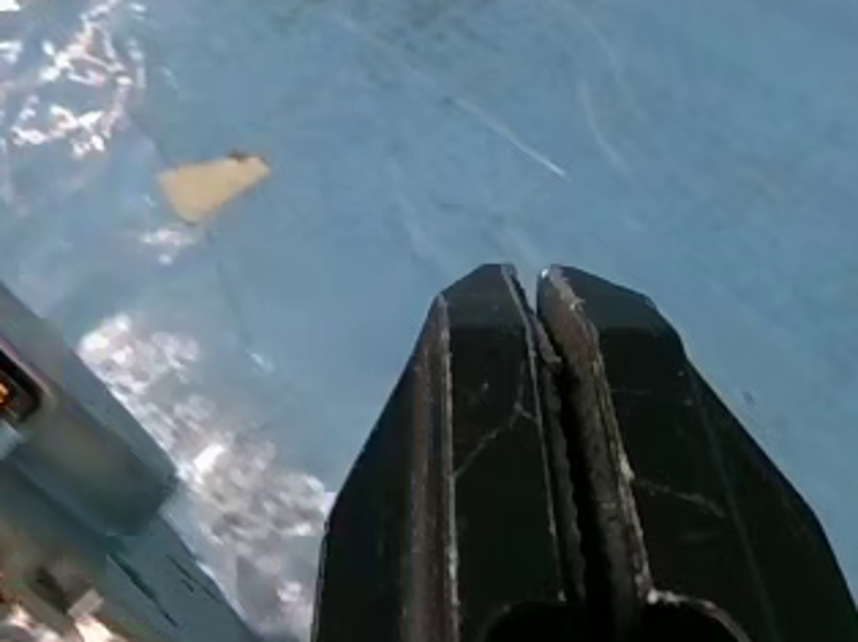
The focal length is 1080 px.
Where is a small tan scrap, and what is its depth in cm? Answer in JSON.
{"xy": [213, 186], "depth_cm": 26.9}
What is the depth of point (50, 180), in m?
0.299
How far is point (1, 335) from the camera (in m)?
0.111
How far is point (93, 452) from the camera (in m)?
0.118
